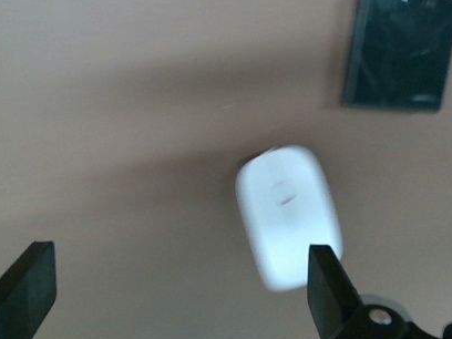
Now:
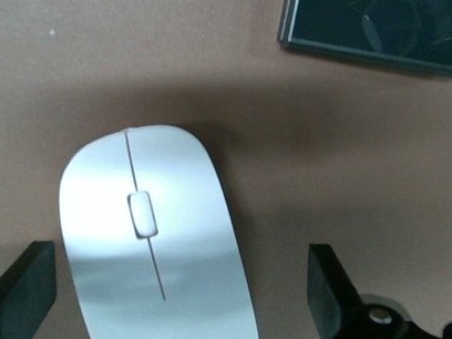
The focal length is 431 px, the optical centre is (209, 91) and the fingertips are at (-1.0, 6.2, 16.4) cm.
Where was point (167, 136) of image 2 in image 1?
[299, 152]
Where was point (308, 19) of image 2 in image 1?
[360, 93]
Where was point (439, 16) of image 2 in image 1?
[419, 90]
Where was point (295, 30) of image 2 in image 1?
[354, 99]
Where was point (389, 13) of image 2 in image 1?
[397, 87]
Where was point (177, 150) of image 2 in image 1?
[304, 159]
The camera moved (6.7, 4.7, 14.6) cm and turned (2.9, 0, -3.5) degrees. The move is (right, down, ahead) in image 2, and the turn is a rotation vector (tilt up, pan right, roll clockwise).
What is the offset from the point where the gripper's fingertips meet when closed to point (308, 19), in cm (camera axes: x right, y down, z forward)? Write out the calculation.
Same point in image 1: (360, 93)
Lens distortion: small
With the camera's turn undone = (360, 93) rotated by (-2.9, 0, 3.5) degrees = (359, 124)
Parallax in y = 124 - 19 = 105 px
Pixels from centre = 124 - 91 = 33 px
Depth = (focal length * move down - pixels from centre * move ahead) / parallax = (431 * 4.7 - 33 * 14.6) / 105 = (2025.7 - 481.8) / 105 = 1543.9 / 105 = 14.7 cm
Right of the camera = (x - centre x) * depth / focal length = (308 - 209) * 14.7 / 431 = 3.4 cm
Down from the camera = (y - centre y) * depth / focal length = (19 - 91) * 14.7 / 431 = -2.5 cm
From the fingertips = (right, down, depth) - fingertips = (3.4, -2.5, 14.7) - (-1.0, 6.2, 16.4) = (4.4, -8.7, -1.7) cm
Between the fingers? no
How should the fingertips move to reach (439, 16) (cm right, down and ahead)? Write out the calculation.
Same point in image 1: (419, 90)
Lens distortion: small
With the camera's turn undone = (419, 90) rotated by (-2.9, 0, 3.5) degrees = (418, 125)
Parallax in y = 125 - 16 = 109 px
Pixels from centre = 125 - 91 = 34 px
Depth = (focal length * move down - pixels from centre * move ahead) / parallax = (431 * 4.7 - 34 * 14.6) / 109 = (2025.7 - 496.4) / 109 = 1529.3 / 109 = 14.0 cm
Right of the camera = (x - centre x) * depth / focal length = (439 - 209) * 14.0 / 431 = 7.5 cm
Down from the camera = (y - centre y) * depth / focal length = (16 - 91) * 14.0 / 431 = -2.4 cm
From the fingertips = (right, down, depth) - fingertips = (7.5, -2.4, 14.0) - (-1.0, 6.2, 16.4) = (8.5, -8.6, -2.4) cm
Between the fingers? no
